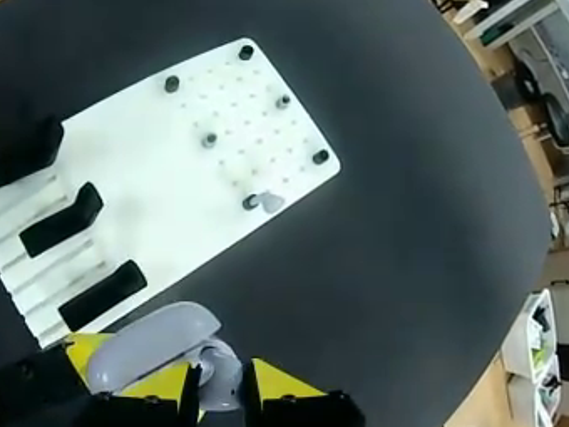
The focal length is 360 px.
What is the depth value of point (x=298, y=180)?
Around 0.307 meters.

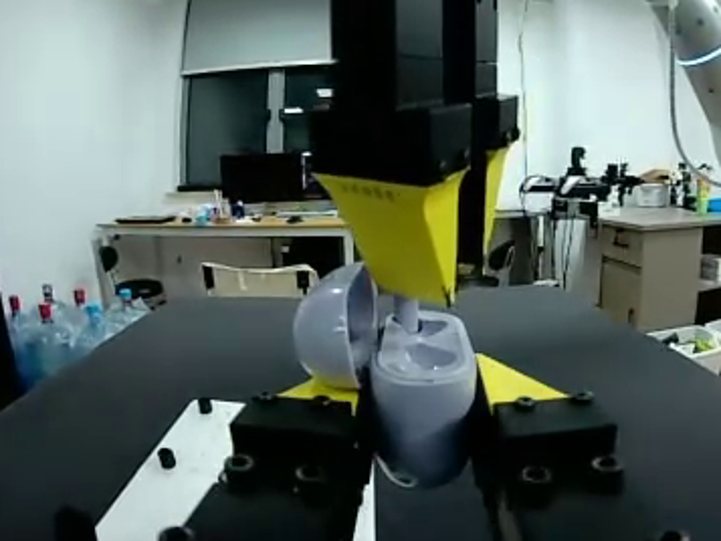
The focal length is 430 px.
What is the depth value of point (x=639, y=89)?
Around 2.439 meters.

